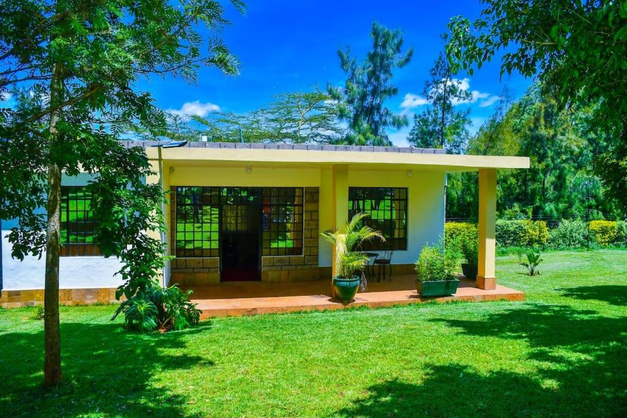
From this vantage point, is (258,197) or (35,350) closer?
(35,350)

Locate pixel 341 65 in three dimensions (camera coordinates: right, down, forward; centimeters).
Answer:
(173, -893, 2712)

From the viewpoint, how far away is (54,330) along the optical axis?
4.93 metres

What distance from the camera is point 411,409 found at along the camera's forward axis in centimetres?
446

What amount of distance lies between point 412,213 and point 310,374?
7.71 meters

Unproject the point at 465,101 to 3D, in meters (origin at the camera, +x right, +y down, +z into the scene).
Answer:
(9.74, -6.86, 27.98)

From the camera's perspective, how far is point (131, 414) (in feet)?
14.4

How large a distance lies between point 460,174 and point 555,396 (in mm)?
21760

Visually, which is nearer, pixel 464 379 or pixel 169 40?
pixel 169 40

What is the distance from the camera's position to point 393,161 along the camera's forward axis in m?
8.72

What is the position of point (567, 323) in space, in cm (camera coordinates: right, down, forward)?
(446, 201, 768)

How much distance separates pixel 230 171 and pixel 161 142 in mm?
1758

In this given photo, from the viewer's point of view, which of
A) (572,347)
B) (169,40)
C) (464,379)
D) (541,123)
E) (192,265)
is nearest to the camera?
(169,40)

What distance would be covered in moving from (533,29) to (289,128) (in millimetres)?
28291

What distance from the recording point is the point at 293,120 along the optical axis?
32.0 metres

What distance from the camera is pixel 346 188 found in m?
9.19

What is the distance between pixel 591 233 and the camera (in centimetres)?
1956

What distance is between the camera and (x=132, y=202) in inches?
174

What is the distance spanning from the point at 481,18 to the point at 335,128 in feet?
82.4

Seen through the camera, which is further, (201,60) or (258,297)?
(258,297)

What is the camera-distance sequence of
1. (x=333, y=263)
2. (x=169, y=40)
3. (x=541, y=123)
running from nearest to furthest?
(x=169, y=40)
(x=333, y=263)
(x=541, y=123)

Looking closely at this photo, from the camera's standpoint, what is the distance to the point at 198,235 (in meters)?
11.0

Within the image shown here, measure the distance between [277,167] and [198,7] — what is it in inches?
265
